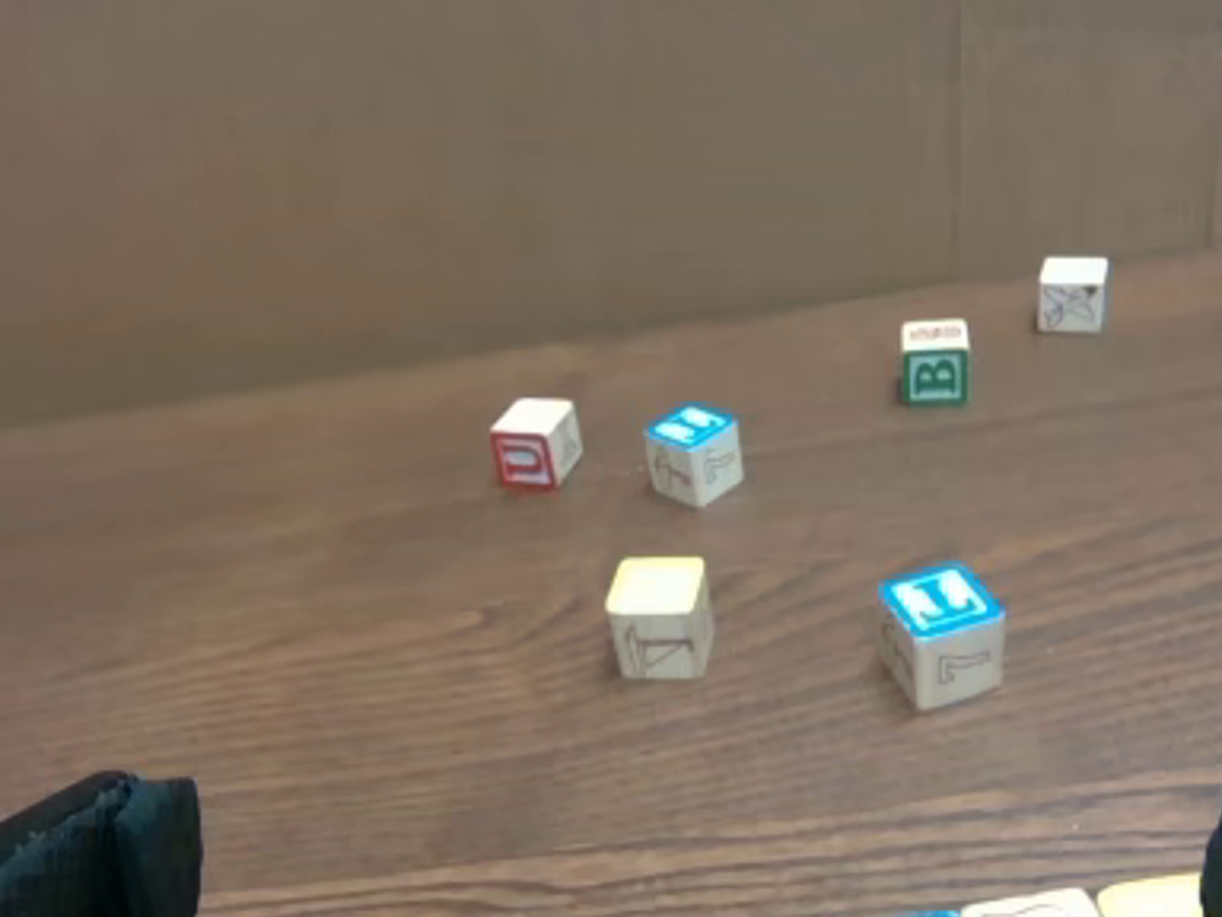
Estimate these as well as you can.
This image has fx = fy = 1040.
If I tell someone standing where the camera is to look left of the butterfly cube at (x=695, y=437) to find the green-faced cube at (x=934, y=339), is that correct advice?
Answer: no
If you rotated the image a half turn, which side of the green-faced cube at (x=934, y=339) would the pale cube at (x=660, y=603) be on, right or left?
Answer: right
